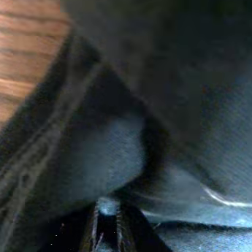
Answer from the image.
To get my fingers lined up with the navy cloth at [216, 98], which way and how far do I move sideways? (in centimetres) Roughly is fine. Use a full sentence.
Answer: Taken left-right from the claw, the navy cloth at [216, 98] is located 3 centimetres right.
